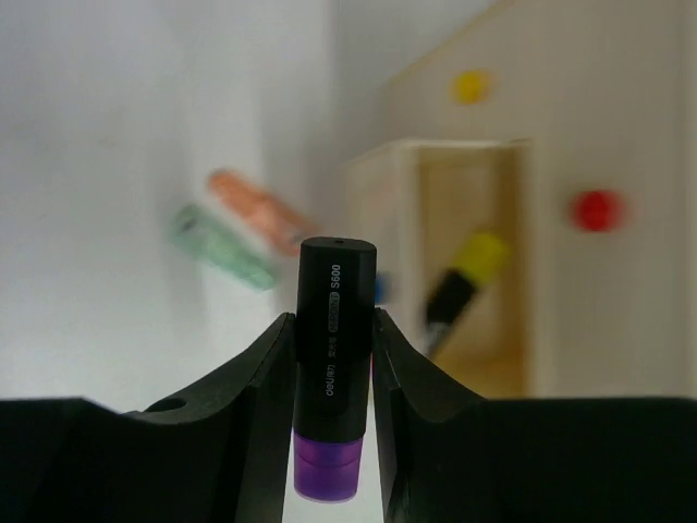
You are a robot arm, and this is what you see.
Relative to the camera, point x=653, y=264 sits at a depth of 6.6 inches.
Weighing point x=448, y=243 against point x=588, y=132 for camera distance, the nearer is point x=588, y=132.
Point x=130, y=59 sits 11.2 inches from the camera.
